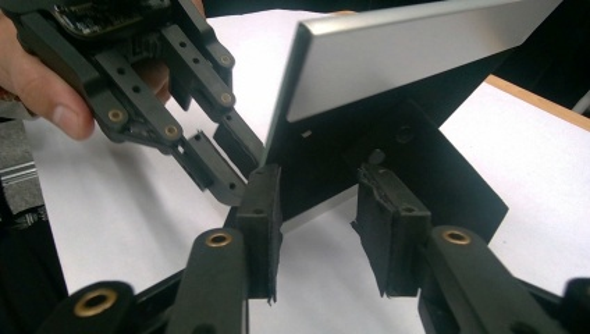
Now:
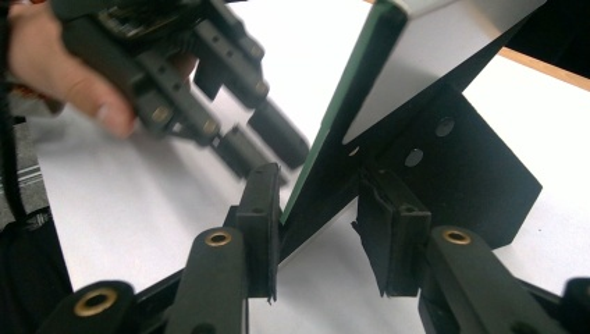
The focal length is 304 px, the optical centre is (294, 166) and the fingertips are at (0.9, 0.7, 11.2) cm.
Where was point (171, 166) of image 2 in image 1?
[146, 177]
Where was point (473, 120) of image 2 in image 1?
[433, 133]
